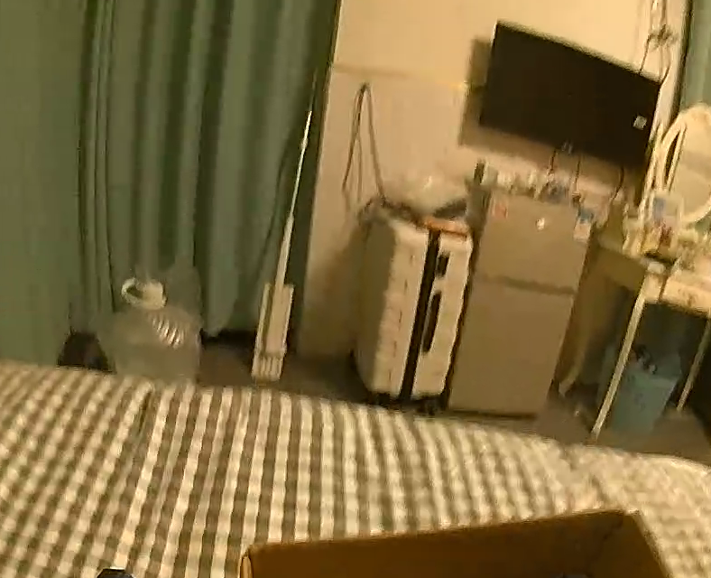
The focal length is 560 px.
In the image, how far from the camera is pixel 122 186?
2043 millimetres

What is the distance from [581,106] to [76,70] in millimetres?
1888

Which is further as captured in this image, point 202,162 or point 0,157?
point 202,162

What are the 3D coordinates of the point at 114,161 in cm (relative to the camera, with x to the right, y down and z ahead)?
(-92.1, -54.2, 200.5)

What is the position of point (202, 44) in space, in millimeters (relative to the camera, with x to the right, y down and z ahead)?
(-557, -962, 1931)

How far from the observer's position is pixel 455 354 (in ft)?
6.22

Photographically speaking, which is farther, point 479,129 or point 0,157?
point 479,129

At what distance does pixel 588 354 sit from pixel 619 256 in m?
0.47

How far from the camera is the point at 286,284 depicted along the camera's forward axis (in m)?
2.19

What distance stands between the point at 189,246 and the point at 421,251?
0.96 meters

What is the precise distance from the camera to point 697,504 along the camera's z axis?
456 millimetres

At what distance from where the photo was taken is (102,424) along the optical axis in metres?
0.43

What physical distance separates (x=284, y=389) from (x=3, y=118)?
4.399 feet

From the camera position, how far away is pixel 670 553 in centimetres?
38.6

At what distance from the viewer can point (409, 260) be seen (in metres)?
1.74

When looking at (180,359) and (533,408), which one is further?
(533,408)

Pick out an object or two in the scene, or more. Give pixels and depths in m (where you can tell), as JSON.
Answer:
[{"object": "wall television", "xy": [567, 93], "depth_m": 1.959}, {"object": "grey-and-white checked cover", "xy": [93, 459], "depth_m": 0.391}, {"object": "white suitcase", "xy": [413, 305], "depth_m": 1.795}, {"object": "oval mirror", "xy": [688, 161]}, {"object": "clear water jug", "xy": [152, 332]}, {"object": "small grey fridge", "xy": [521, 305], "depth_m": 1.866}]

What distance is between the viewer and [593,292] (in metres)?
2.14
